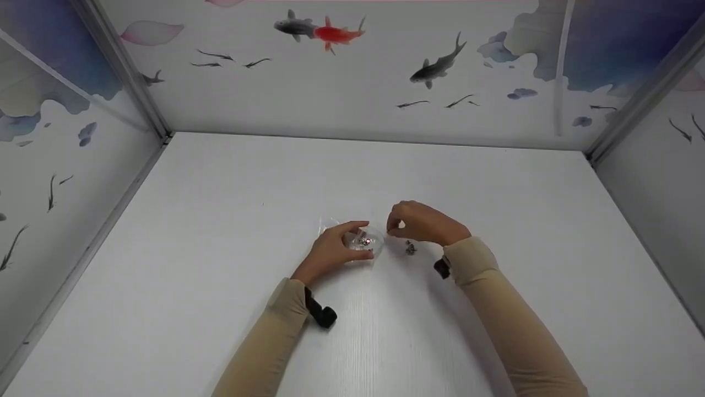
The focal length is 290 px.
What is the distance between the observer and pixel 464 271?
1.423 feet

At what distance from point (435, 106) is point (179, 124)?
69.3 centimetres

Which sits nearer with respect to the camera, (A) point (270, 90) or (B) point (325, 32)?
(B) point (325, 32)

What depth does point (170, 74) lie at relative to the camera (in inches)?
28.14

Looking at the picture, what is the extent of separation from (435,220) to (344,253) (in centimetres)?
16.8

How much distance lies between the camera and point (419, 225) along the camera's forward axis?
1.574 ft

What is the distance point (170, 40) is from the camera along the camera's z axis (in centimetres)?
65.3

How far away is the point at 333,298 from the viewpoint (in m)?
0.528

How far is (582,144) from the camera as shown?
786mm

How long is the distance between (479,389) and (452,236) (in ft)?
0.771

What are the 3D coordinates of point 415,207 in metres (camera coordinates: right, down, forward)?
(0.116, 0.017, 0.503)

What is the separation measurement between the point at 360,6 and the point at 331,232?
0.454 meters

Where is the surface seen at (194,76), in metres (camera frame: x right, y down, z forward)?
(-0.372, -0.296, 0.712)

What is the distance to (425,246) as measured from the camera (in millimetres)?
592

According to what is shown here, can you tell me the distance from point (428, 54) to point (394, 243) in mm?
423

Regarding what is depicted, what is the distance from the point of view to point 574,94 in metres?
0.692

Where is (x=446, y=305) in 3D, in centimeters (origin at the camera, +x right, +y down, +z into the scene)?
(17.6, 19.1, 52.1)

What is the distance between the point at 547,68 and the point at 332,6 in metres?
0.491

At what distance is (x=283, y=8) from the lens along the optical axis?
0.598m
